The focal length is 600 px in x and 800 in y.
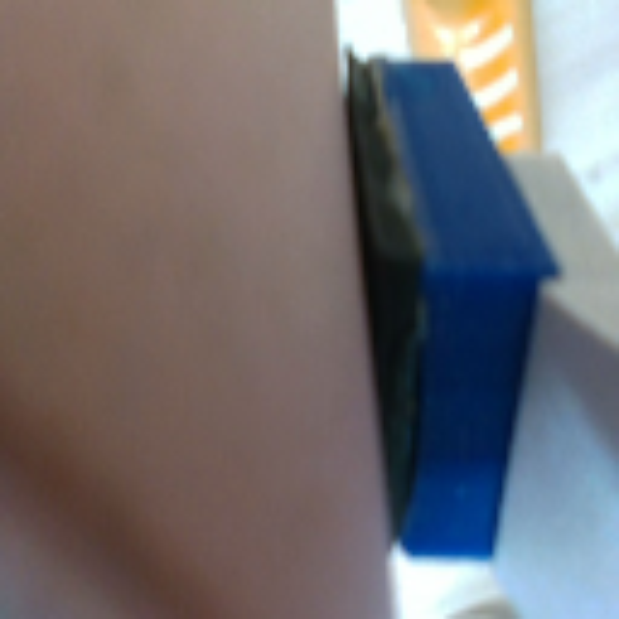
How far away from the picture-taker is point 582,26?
0.27m

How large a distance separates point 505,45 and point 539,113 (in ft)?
0.14

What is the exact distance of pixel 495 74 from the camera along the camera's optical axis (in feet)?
0.85

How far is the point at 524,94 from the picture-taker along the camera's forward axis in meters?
0.27

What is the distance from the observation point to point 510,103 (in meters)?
0.27

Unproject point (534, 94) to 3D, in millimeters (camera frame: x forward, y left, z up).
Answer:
(277, -103, 74)

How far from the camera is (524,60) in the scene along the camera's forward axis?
0.864 feet

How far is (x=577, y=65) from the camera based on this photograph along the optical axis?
27.9 centimetres

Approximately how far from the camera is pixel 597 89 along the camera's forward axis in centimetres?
28.6

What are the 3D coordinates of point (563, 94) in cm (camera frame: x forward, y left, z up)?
(28.5, -11.9, 7.6)

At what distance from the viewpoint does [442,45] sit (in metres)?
0.24

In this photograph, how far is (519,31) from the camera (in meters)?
0.26

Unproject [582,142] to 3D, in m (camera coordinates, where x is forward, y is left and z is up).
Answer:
(0.298, -0.135, 0.061)
